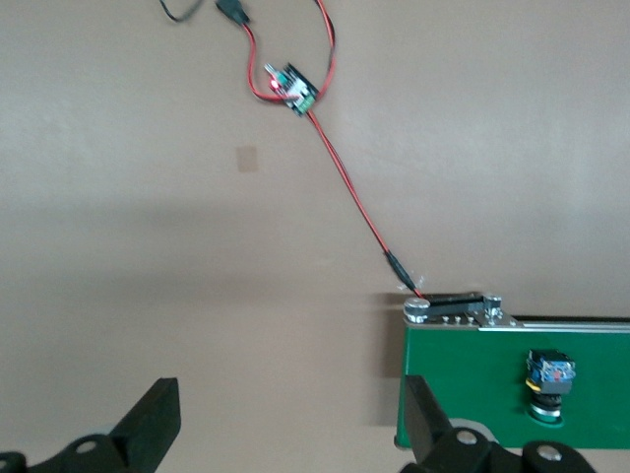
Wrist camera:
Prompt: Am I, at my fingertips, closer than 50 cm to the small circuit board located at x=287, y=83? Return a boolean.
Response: True

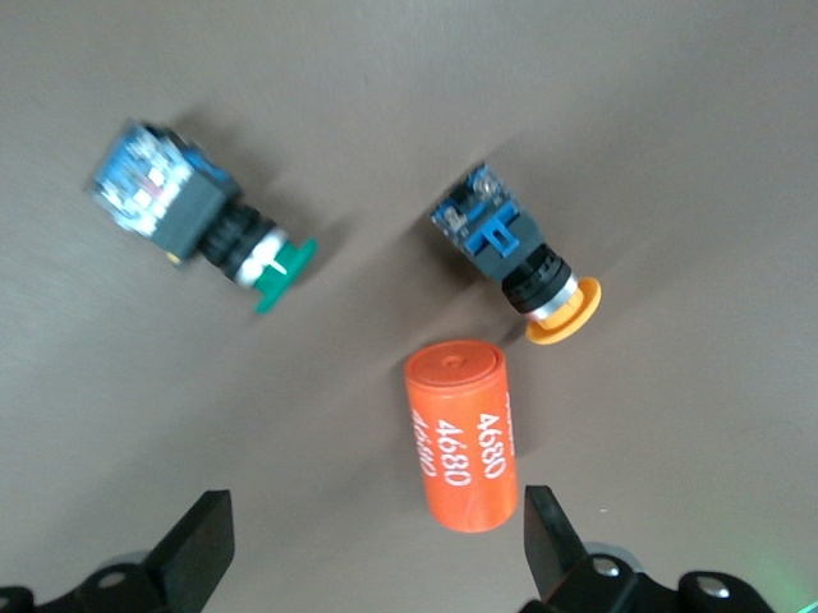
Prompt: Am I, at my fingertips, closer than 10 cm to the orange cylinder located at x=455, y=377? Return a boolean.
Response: True

